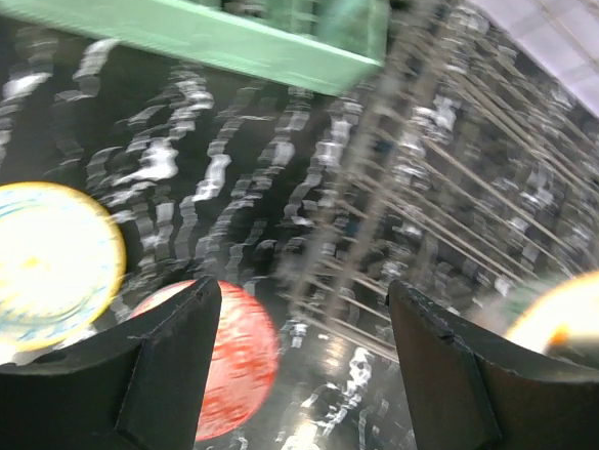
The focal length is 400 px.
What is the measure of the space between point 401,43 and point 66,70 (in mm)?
382

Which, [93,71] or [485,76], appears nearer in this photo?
[93,71]

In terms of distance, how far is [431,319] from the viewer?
0.102 meters

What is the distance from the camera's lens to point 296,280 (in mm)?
442

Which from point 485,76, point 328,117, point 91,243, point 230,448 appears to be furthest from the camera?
point 485,76

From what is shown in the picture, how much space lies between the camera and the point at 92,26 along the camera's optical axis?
0.363 m

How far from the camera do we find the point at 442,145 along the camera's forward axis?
528 millimetres

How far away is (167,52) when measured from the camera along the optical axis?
1.309 ft

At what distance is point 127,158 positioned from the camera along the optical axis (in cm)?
38.2

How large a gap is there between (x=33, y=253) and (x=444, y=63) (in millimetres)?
524

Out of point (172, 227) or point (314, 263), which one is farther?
point (314, 263)

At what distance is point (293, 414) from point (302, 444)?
37 mm

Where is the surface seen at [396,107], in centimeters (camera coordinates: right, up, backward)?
(12.3, 14.8, -50.2)

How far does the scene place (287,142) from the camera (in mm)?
445

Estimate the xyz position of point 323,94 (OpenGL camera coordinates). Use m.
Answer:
(0.027, 0.150, -0.463)

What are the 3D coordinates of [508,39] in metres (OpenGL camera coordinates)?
(0.311, 0.276, -0.585)

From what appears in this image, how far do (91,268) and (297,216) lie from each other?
0.208 meters

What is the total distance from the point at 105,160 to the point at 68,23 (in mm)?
123

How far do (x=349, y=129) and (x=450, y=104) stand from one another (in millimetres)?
164

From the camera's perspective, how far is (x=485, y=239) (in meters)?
0.551

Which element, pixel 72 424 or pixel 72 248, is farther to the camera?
pixel 72 248

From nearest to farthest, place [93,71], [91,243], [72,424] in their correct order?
1. [72,424]
2. [91,243]
3. [93,71]

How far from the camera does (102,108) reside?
37.7 centimetres
